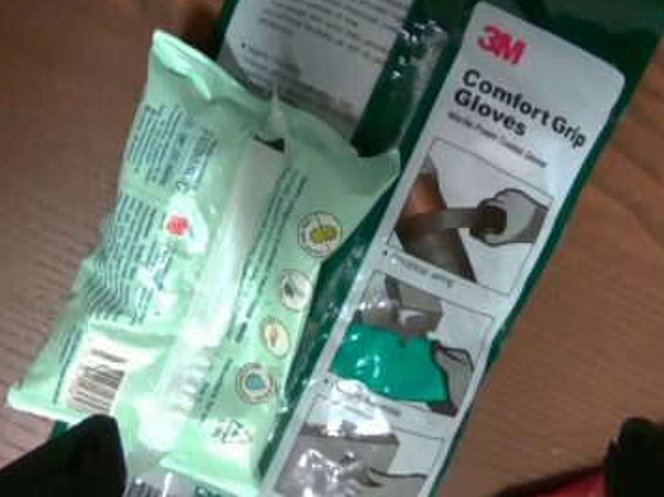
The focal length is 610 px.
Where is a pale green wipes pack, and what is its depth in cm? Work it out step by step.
Position in the image: (247, 195)
Opposite edges: (102, 228), (301, 324)
Size in pixels = √((301 - 102)² + (324 - 228)²) = 221 px
Real size ≈ 6.5 cm
Distance from the camera = focal length × real size / size in pixels = 610 × 6.5 / 221 = 17.9 cm
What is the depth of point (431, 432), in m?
0.214
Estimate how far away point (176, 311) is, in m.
0.180
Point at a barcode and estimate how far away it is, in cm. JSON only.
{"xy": [92, 387], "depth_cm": 18.4}
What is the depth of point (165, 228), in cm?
17.3
